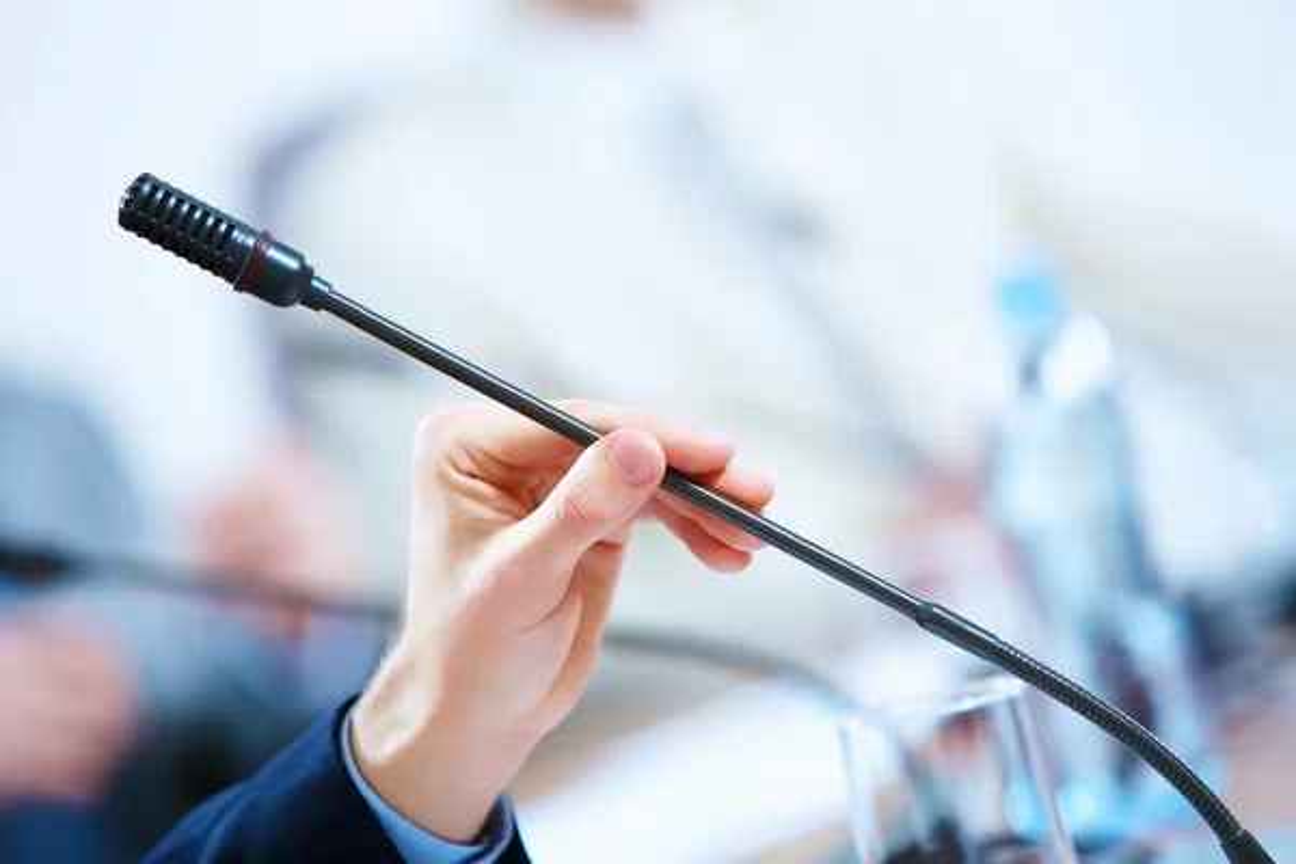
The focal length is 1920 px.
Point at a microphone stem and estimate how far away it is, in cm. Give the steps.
Pixel: (828, 562)
Edge pixels: (316, 284), (1269, 860)
Size in pixels = √((1269 − 316)² + (860 − 284)²) = 1114 px
Real size ≈ 33.4 cm
Depth = focal length × real size ÷ size in pixels = 1920 × 33.4 ÷ 1114 = 57.6 cm
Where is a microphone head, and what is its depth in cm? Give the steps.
Pixel: (219, 243)
Edge pixels: (122, 195), (325, 297)
Size in pixels = √((325 − 122)² + (297 − 195)²) = 227 px
Real size ≈ 6.6 cm
Depth = focal length × real size ÷ size in pixels = 1920 × 6.6 ÷ 227 = 55.8 cm
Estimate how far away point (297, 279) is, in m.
0.561
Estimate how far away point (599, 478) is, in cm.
58.8
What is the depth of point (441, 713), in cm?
67.2
